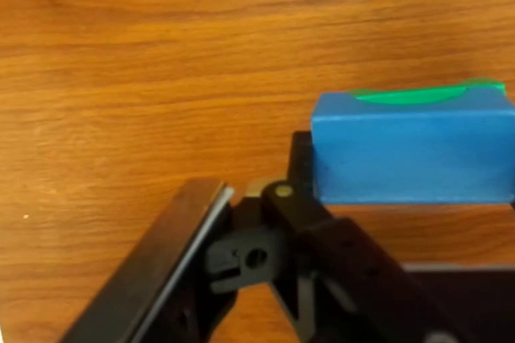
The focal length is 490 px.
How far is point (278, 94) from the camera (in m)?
0.257
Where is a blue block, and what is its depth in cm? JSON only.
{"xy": [415, 159], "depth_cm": 15.0}
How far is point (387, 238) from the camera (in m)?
0.261
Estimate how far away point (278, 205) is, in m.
0.114
